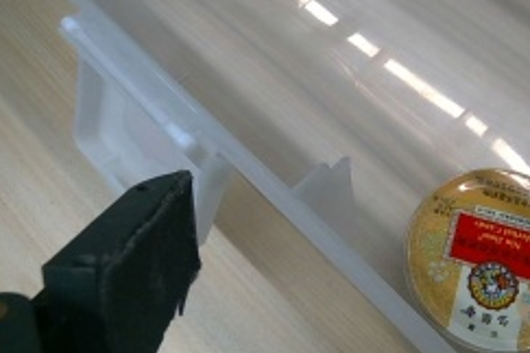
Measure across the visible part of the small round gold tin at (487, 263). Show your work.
Actual size ≈ 6.7 cm
Edges: (473, 170), (502, 351)
Apparent size = sqrt((502 - 473)^2 + (351 - 170)^2) = 183 px
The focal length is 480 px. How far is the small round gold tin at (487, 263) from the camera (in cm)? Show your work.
Depth = focal length * actual size / apparent size = 480 * 6.7 / 183 = 17.6 cm
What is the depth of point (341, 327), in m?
0.199
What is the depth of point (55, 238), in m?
0.221
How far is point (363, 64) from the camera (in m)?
0.241
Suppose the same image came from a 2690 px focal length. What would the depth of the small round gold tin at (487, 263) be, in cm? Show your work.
Depth = focal length * actual size / apparent size = 2690 * 6.7 / 183 = 98.5 cm
